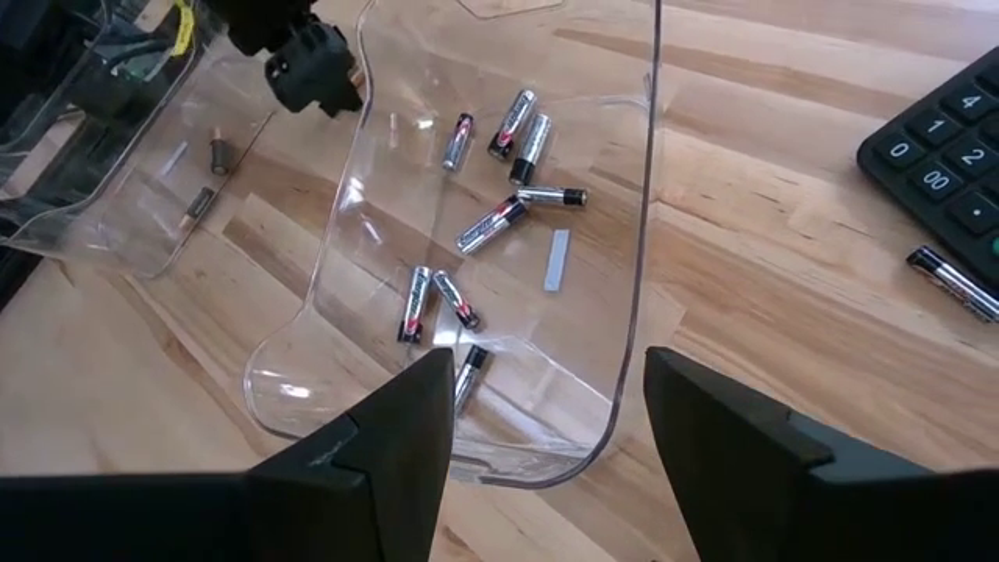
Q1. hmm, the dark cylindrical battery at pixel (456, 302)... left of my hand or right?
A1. left

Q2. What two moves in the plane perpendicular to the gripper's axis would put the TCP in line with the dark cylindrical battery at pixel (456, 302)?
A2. left 4.1 centimeters and down 6.8 centimeters

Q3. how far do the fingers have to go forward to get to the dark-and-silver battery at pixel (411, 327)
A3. 19.7 centimeters

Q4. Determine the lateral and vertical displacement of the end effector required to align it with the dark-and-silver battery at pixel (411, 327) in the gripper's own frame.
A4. left 7.0 centimeters and down 8.4 centimeters

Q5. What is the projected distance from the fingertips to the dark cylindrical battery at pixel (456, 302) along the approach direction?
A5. 20.0 centimeters

